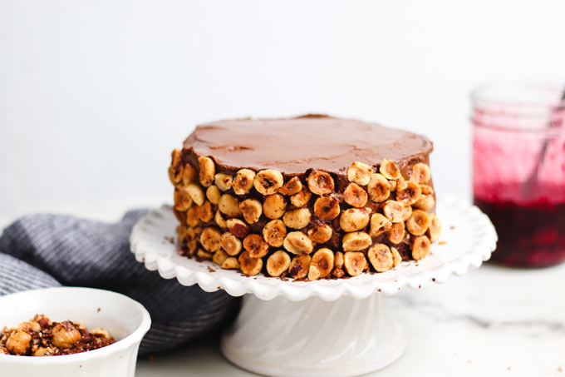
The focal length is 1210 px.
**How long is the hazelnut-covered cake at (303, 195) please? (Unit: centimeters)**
16.0 cm

